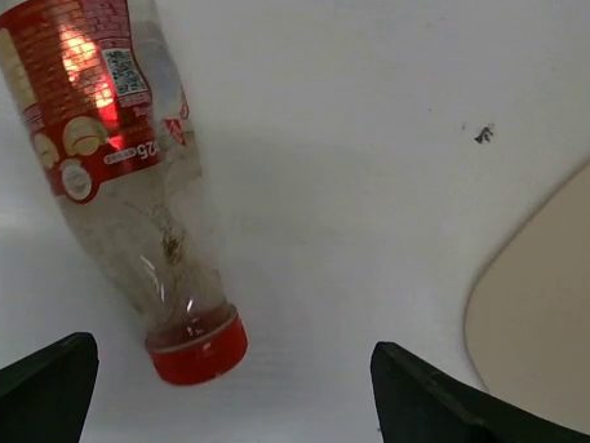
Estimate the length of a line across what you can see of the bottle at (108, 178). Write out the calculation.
Physical span ≈ 5.3 cm
Edge pixels: (55, 197), (197, 149)
Apparent span = sqrt((197 - 55)^2 + (197 - 149)^2) = 150 px
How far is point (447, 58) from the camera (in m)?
0.25
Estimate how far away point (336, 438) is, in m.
0.26
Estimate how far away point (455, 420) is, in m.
0.09
